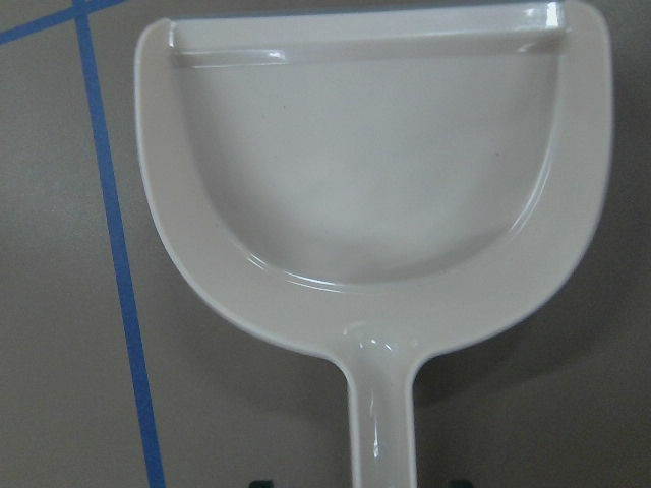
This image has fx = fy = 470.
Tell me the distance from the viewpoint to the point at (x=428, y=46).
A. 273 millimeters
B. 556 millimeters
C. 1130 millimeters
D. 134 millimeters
A. 273 millimeters
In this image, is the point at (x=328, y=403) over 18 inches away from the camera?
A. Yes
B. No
B. No
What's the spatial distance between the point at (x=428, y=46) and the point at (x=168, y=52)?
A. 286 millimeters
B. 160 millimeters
B. 160 millimeters
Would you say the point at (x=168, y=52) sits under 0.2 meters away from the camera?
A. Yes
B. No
B. No
